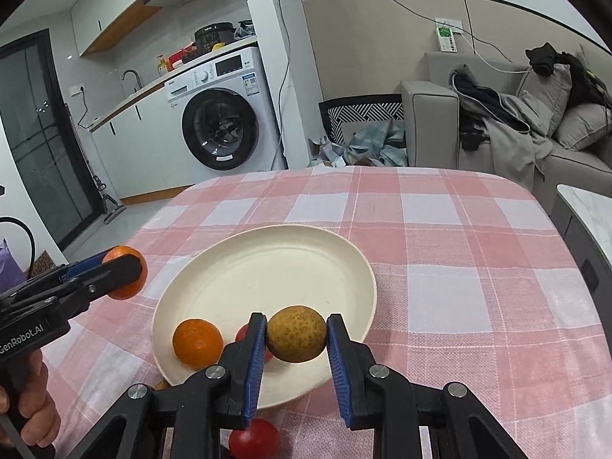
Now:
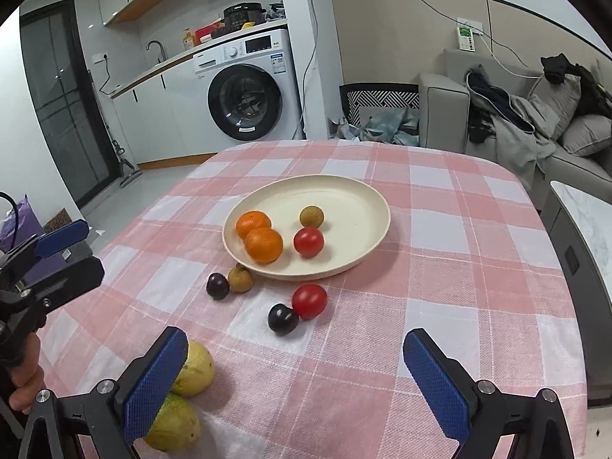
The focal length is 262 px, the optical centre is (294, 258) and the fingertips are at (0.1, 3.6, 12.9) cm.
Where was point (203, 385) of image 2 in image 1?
out of view
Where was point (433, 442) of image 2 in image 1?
out of view
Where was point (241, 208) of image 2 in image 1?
[182, 280]
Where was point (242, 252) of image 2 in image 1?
[173, 358]
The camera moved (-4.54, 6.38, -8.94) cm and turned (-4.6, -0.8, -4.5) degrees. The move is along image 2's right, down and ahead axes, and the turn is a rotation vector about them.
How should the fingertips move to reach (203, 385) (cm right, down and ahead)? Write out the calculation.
Same point in image 1: out of view, so can't triangulate
Depth by eye ≈ 17.6 cm
Right of the camera ≈ -7.0 cm
Down from the camera ≈ 9.8 cm
Offset = (right, down, depth) - fingertips = (-7.0, 9.8, 17.6) - (0.1, 3.6, 12.9) = (-7.1, 6.2, 4.7) cm
Between the fingers? no
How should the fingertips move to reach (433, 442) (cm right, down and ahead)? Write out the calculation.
Same point in image 1: out of view, so can't triangulate
Depth by eye ≈ 13.4 cm
Right of the camera ≈ 10.1 cm
Down from the camera ≈ 13.3 cm
Offset = (right, down, depth) - fingertips = (10.1, 13.3, 13.4) - (0.1, 3.6, 12.9) = (10.0, 9.7, 0.5) cm
Between the fingers? no
